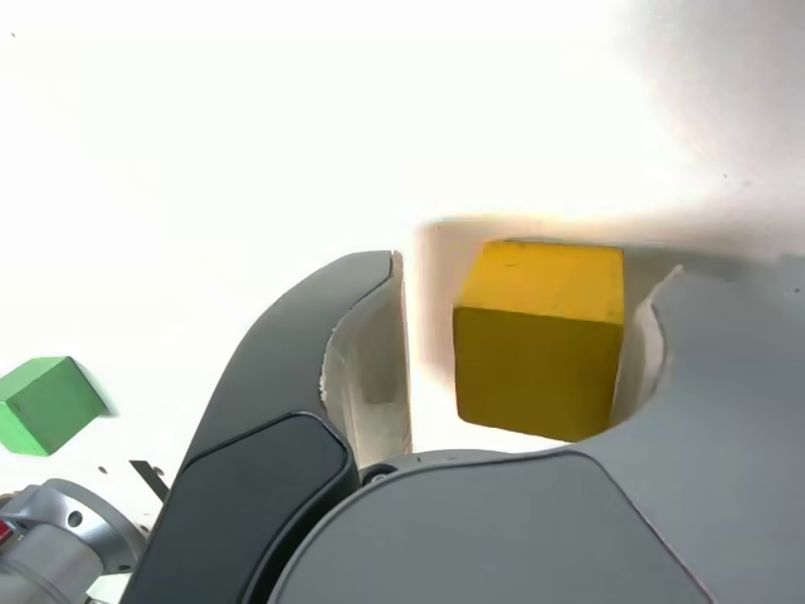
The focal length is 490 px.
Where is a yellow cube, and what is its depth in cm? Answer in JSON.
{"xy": [542, 332], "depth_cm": 11.3}
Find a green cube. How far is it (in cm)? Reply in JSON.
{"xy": [48, 404], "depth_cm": 27.0}
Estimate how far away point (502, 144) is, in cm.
13.7
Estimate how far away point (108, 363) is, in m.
0.273
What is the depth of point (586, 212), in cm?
13.9
